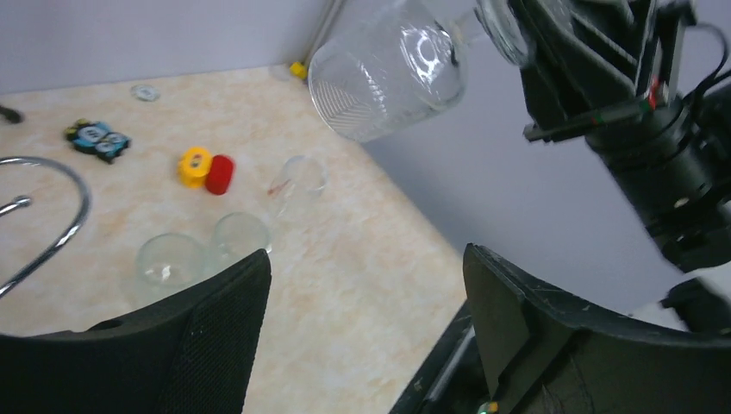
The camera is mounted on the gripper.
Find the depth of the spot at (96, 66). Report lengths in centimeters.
59.1 cm

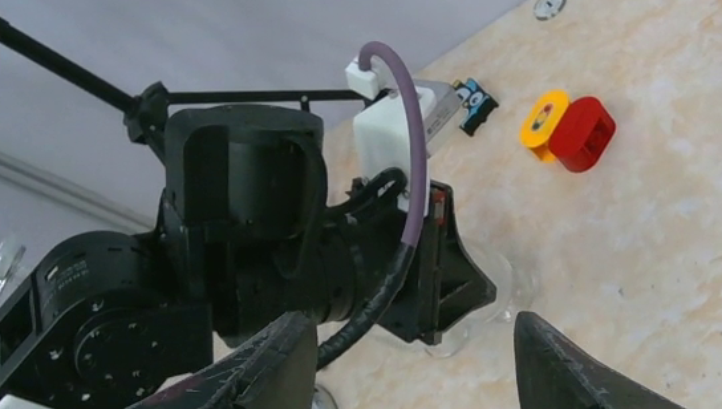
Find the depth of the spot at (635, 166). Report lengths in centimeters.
48.0 cm

